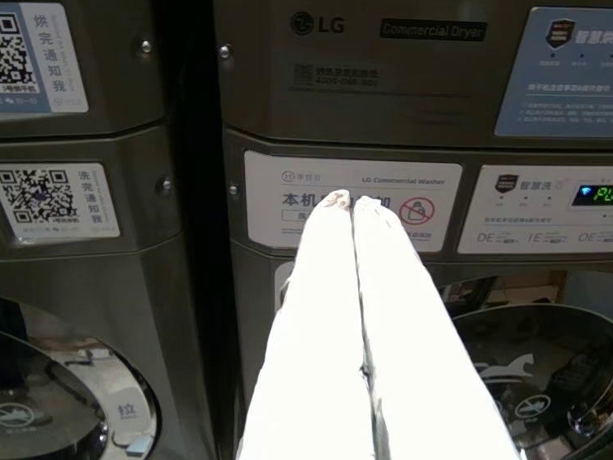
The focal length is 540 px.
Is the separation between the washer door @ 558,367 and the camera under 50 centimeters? no
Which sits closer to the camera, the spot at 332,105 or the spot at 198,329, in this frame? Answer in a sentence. In the comparison between the spot at 332,105 and the spot at 198,329, the closer to the camera is the spot at 332,105.
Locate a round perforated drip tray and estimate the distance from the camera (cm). I don't see a round perforated drip tray.
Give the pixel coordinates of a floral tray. The camera can't see the floral tray from here.
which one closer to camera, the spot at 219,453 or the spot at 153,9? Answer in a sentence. When the spot at 219,453 and the spot at 153,9 are compared by distance to the camera, the closer is the spot at 153,9.
